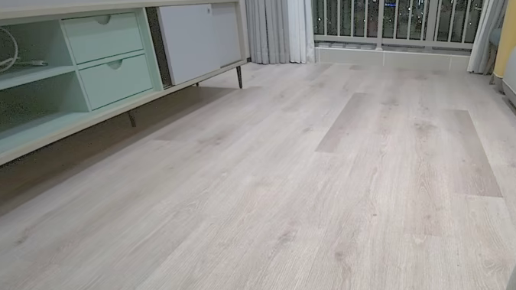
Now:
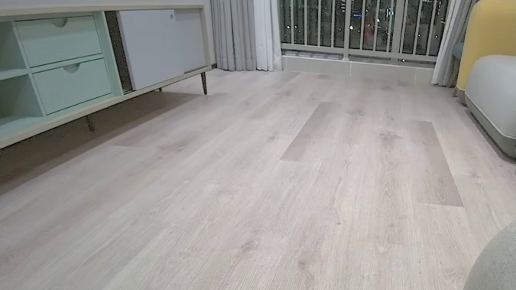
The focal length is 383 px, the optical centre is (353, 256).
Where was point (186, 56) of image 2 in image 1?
[222, 50]
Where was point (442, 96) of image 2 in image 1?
[479, 83]
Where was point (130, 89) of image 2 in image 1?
[169, 84]
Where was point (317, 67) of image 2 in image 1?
[350, 58]
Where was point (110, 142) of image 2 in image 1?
[151, 137]
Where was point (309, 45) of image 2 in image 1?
[342, 36]
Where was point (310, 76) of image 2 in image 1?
[343, 68]
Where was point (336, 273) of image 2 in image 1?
[373, 264]
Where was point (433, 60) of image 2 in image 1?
[468, 47]
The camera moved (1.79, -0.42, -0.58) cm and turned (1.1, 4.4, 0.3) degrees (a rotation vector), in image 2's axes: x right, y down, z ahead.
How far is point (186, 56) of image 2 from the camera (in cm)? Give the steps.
Same point in image 1: (222, 50)
Lens distortion: small
With the camera's turn undone = (222, 50) rotated by (-1.1, -4.4, -0.3) degrees = (189, 54)
Disparity in x = 189 - 186 = 3 px, too small to triangulate
Depth by eye: about 220.4 cm
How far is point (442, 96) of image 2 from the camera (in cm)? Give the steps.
Same point in image 1: (479, 83)
Lens distortion: small
With the camera's turn undone = (479, 83) rotated by (-1.1, -4.4, -0.3) degrees = (445, 95)
Disparity in x = 445 - 442 = 3 px, too small to triangulate
Depth by eye: about 314.5 cm
